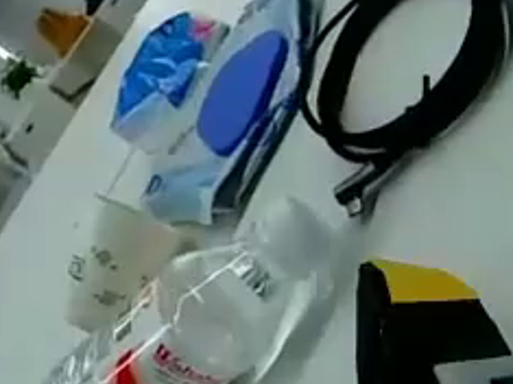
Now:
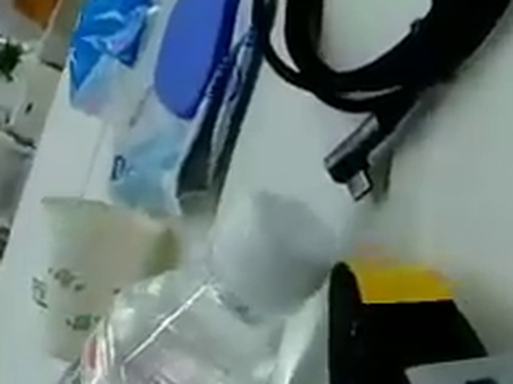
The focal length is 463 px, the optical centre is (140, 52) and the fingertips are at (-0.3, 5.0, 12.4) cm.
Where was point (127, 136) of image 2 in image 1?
[166, 161]
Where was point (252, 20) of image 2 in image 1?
[293, 88]
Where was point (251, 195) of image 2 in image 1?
[285, 198]
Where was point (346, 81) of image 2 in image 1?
[354, 139]
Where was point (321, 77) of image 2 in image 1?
[338, 134]
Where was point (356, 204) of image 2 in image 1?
[351, 219]
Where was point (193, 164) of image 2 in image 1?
[226, 187]
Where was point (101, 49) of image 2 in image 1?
[154, 86]
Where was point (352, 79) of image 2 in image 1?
[359, 138]
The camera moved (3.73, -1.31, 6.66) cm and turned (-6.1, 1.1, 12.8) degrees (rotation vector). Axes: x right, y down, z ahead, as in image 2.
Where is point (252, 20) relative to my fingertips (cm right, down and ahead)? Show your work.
In image 1: (293, 88)
Lens distortion: too large to triangulate
Depth by eye: about 23.5 cm
Right of the camera = (x - centre x) * depth / focal length = (252 - 140) * 23.5 / 463 = 5.7 cm
Down from the camera = (y - centre y) * depth / focal length = (20 - 52) * 23.5 / 463 = -1.6 cm
From the fingertips = (right, down, depth) - fingertips = (5.7, -1.6, 23.5) - (-0.3, 5.0, 12.4) = (6.0, -6.6, 11.1) cm
Between the fingers? no
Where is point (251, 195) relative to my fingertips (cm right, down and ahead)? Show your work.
In image 1: (285, 198)
Lens distortion: large, but it has little effect on this depth
With the camera's turn undone = (285, 198) rotated by (6.1, -1.1, -12.8) degrees = (295, 112)
Disparity in y = 112 - 195 = -83 px
Pixels from centre = 112 - 52 = 60 px
Depth = (focal length * move down - pixels from centre * move ahead) / disparity = (463 * (-1.31) - 60 * 6.66) / (-83) = (-606.53 - 399.6) / (-83) = -1006.13 / (-83) = 12.1 cm
Right of the camera: about 3.1 cm
Down from the camera: about 4.0 cm
From the fingertips = (right, down, depth) - fingertips = (3.1, 4.0, 12.1) - (-0.3, 5.0, 12.4) = (3.4, -1.0, -0.3) cm
Between the fingers? maybe
